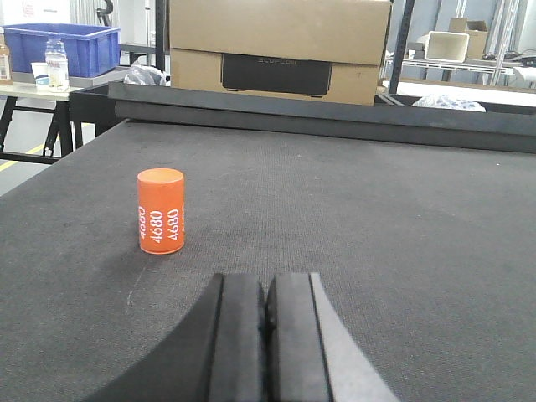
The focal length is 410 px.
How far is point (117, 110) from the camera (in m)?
0.919
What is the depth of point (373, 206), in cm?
58.2
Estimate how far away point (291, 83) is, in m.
0.913
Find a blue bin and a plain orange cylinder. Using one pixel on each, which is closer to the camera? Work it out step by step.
Blue bin: pixel (92, 46), depth ≈ 149.9 cm
Plain orange cylinder: pixel (161, 186), depth ≈ 39.3 cm
Comparison: 39.3 < 149.9
Closer: plain orange cylinder
